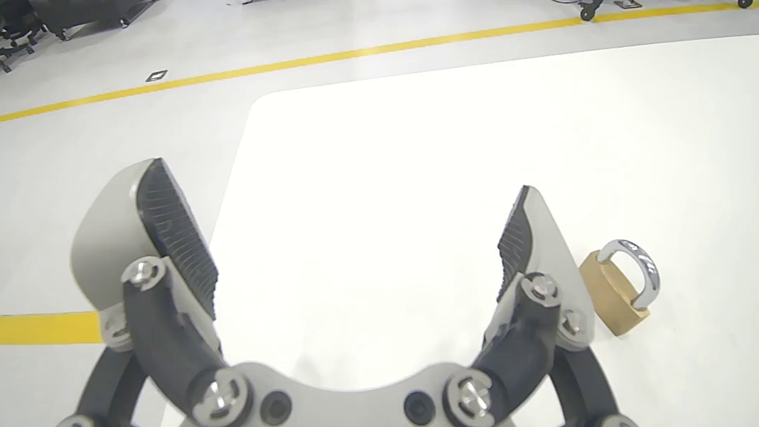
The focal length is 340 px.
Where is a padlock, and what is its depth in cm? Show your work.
Location: (619, 305)
Edge pixels: (600, 250), (645, 317)
Size in the image = √((645 - 600)² + (317 - 250)²) = 81 px
True size ≈ 4.4 cm
Depth = focal length × true size / size in the image = 340 × 4.4 / 81 = 18.5 cm
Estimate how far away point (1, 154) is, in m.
1.861
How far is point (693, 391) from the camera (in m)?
0.179
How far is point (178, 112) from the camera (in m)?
1.825
